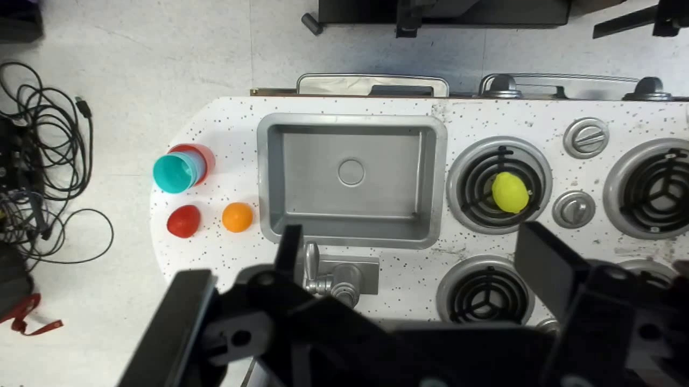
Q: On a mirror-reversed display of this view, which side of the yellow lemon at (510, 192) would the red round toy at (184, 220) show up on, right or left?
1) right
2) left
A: 1
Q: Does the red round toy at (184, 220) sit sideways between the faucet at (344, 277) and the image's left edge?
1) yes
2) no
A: 1
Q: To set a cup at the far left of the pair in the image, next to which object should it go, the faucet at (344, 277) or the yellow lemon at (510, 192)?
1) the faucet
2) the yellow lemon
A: 1
